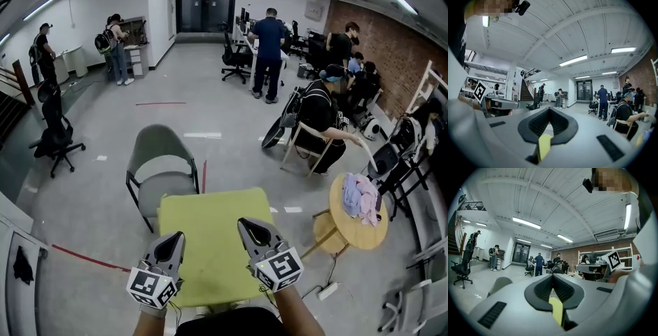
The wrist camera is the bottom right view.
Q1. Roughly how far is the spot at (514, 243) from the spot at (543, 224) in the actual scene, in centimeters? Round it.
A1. Roughly 431 cm.

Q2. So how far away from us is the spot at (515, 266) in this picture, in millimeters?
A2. About 4018 mm from the camera.

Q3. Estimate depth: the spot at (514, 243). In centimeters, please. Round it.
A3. Its depth is about 458 cm.

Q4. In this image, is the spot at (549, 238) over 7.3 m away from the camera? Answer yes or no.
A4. No

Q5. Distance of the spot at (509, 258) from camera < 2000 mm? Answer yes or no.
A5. No

